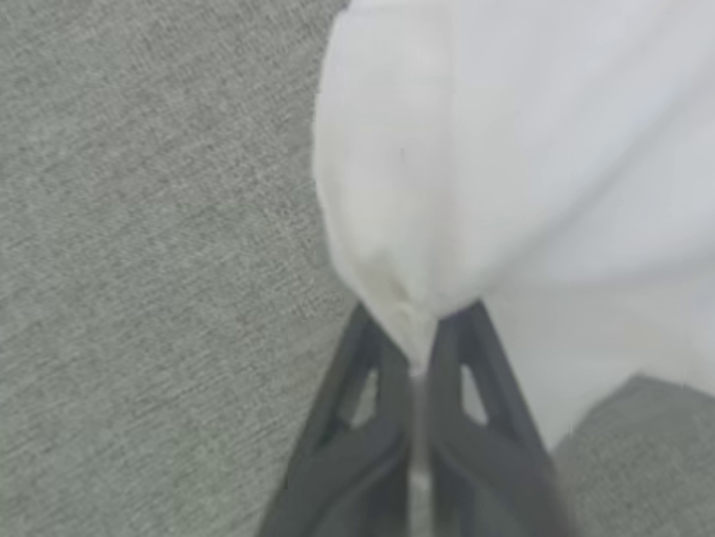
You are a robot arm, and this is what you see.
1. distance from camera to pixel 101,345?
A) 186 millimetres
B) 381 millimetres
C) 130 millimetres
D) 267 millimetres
A) 186 millimetres
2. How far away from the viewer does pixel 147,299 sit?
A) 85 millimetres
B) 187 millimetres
B) 187 millimetres
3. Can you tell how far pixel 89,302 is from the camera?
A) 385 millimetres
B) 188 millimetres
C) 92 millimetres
B) 188 millimetres
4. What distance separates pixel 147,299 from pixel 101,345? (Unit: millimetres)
13 millimetres
